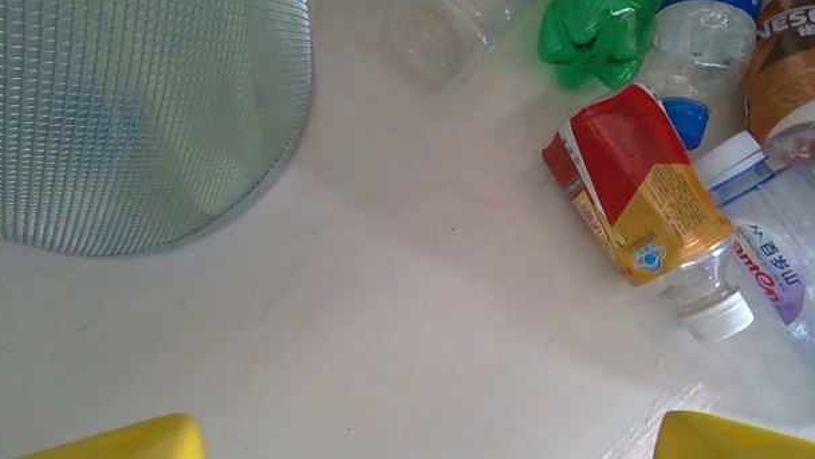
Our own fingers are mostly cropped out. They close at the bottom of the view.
in-plane offset from the gripper axis to the blue cap at 689,114: 14.2 cm right; 1.3 cm up.
gripper lateral delta to the white cap at 728,318: 14.9 cm right.
the white cap at 728,318 distance to camera: 25.7 cm.
end effector approach offset of the blue cap at 689,114: 21.7 cm.
